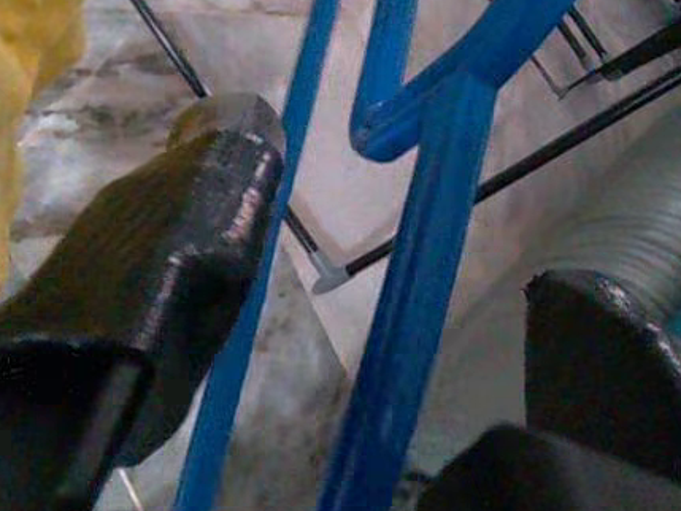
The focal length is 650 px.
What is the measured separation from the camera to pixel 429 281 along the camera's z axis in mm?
104

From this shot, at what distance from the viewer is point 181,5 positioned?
99.1 centimetres

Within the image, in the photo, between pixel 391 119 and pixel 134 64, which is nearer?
pixel 391 119

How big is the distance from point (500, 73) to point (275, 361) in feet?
2.48

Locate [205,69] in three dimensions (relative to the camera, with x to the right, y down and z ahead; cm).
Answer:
(-20.2, -28.1, 95.4)

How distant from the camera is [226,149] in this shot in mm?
75

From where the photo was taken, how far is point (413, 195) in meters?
0.12

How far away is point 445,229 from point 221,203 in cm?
5.1

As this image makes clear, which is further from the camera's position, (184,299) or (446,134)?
(446,134)

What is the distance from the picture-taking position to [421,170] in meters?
0.12

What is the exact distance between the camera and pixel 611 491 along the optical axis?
6.1cm

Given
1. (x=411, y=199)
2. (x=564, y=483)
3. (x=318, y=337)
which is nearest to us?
(x=564, y=483)

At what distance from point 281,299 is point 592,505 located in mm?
803

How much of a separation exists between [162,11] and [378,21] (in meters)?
0.91

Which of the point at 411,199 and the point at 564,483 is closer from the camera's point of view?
the point at 564,483

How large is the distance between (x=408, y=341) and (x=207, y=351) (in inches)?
1.65

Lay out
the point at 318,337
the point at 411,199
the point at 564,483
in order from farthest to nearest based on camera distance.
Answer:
the point at 318,337 > the point at 411,199 > the point at 564,483

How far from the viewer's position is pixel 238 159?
0.246 ft

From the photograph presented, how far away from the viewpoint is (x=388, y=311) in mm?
105

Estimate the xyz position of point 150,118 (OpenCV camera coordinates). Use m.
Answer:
(-0.267, -0.194, 0.900)

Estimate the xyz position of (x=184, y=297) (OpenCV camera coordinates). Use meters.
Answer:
(-0.015, 0.004, 0.061)

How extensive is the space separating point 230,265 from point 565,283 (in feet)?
0.19

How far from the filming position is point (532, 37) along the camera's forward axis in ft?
0.37
